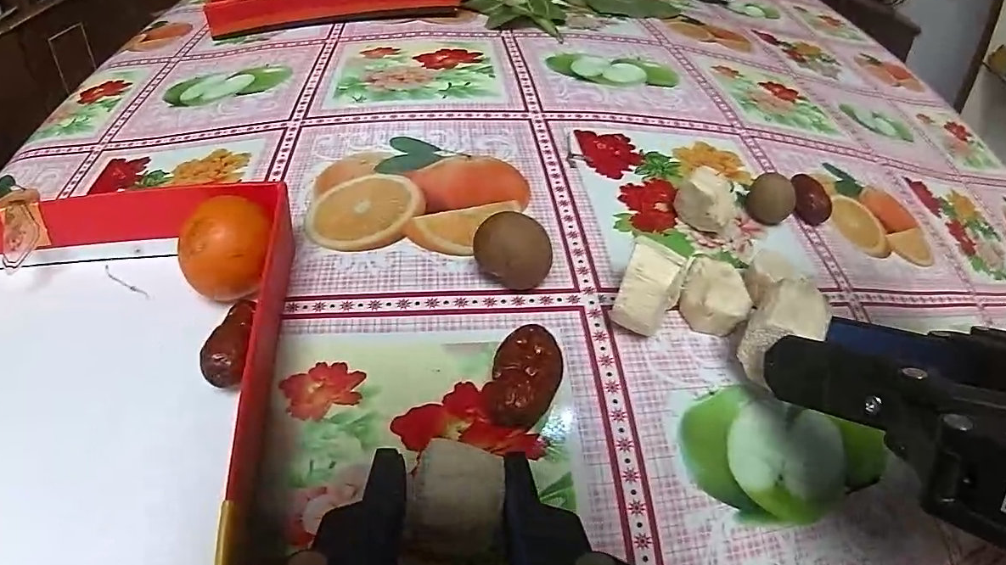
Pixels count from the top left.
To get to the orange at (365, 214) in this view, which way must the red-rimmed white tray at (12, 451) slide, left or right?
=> right
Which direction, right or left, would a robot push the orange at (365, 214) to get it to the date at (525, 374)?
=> right
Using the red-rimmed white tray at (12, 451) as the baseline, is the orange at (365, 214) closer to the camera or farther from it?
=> farther
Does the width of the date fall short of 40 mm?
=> yes
